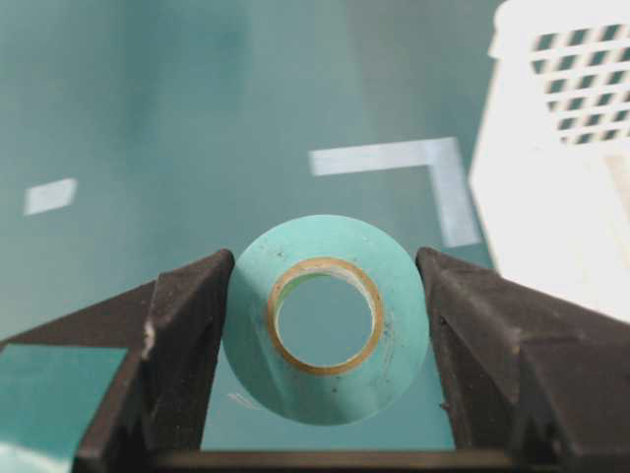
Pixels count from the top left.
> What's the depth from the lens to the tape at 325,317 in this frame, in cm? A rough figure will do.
Roughly 34 cm.
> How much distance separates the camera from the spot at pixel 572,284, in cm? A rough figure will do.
Close to 25 cm.
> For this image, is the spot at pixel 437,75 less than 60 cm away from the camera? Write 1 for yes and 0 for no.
1
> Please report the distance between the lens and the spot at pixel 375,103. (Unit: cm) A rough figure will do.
I'd estimate 40 cm.
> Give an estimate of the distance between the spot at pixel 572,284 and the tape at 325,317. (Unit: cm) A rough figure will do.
13 cm
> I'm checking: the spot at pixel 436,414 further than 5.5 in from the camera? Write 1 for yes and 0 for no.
1
